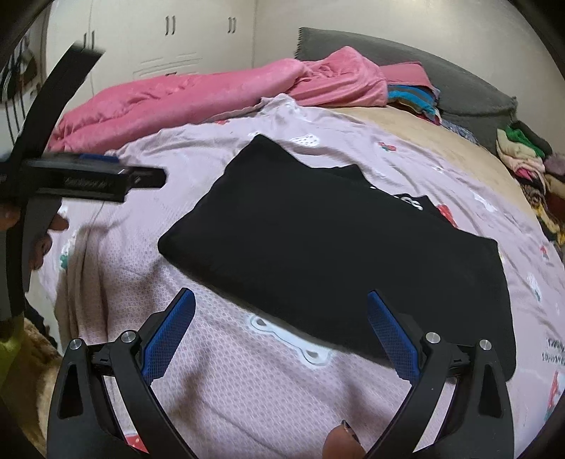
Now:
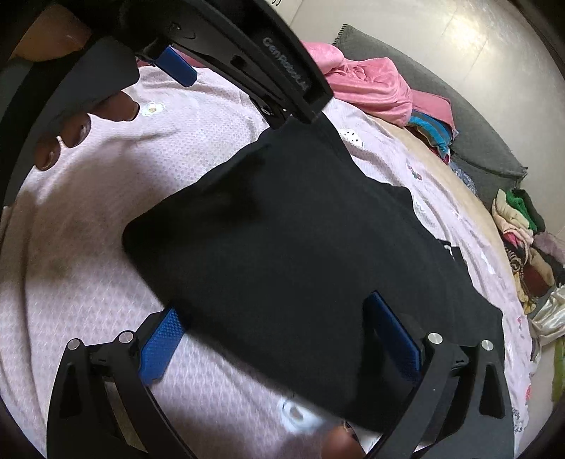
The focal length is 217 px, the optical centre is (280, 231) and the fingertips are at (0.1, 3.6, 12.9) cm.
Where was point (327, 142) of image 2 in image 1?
[275, 156]
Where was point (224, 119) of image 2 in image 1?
[206, 163]
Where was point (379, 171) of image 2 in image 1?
[335, 159]
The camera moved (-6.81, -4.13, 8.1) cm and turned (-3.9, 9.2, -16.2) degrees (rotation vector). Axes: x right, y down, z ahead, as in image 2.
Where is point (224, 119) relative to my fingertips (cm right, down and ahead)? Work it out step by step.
Match in image 1: (206, 163)
Lens distortion: large, but it has little effect on this depth
Corrected for the turn = (206, 163) rotated by (3.9, -9.2, 16.2) degrees = (189, 116)
Shift in x = 189 − 224 = -35 px
Pixels from centre = 189 − 280 = -91 px
Depth = (focal length × move right − pixels from centre × move ahead) / shift = (217 × (-6.81) − (-91) × 8.1) / (-35) = (-1477.77 − (-737.1)) / (-35) = -740.67 / (-35) = 21.2 cm
Right of the camera ≈ -6.3 cm
Down from the camera ≈ -12.5 cm
From the fingertips = (right, down, depth) − fingertips = (-6.3, -12.5, 21.2) − (0.1, 3.6, 12.9) = (-6.4, -16.1, 8.3) cm
Would the fingertips close on that exact spot? no
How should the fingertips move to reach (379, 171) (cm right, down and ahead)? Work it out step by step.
Match in image 1: (335, 159)
Lens distortion: too large to triangulate
Depth ≈ 27.7 cm
Right of the camera ≈ 13.9 cm
Down from the camera ≈ -8.5 cm
From the fingertips = (right, down, depth) − fingertips = (13.9, -8.5, 27.7) − (0.1, 3.6, 12.9) = (13.8, -12.1, 14.8) cm
Would the fingertips close on that exact spot? no
